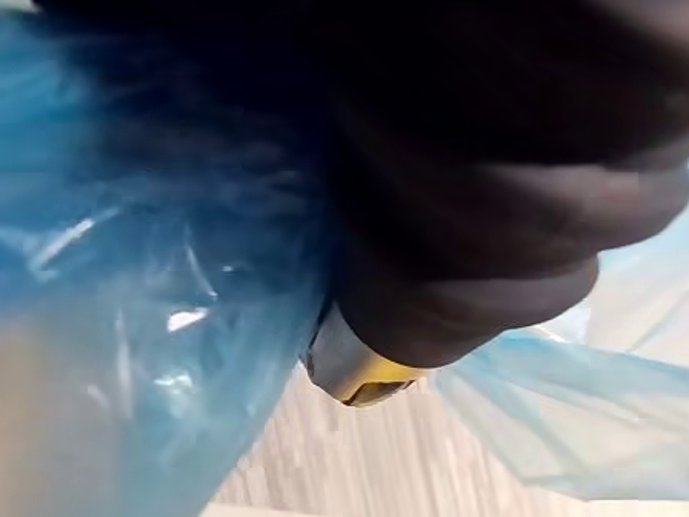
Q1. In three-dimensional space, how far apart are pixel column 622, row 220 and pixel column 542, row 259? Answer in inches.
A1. 0.5

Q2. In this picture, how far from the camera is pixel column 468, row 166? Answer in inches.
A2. 2.6

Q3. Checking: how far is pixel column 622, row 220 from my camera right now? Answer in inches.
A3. 2.7

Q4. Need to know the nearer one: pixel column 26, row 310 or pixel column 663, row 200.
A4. pixel column 663, row 200

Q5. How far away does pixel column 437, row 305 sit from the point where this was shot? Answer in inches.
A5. 3.3

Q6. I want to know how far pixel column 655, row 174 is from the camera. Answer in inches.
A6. 2.6

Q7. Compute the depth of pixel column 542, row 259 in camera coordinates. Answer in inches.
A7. 2.9

